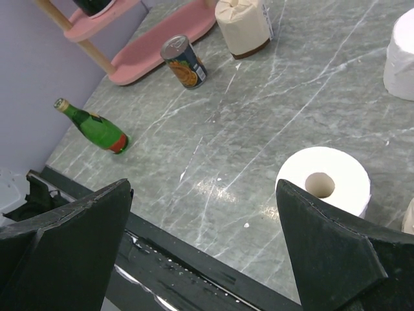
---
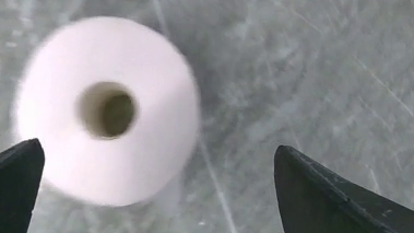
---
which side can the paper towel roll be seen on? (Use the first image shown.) right
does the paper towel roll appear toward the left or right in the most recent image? left
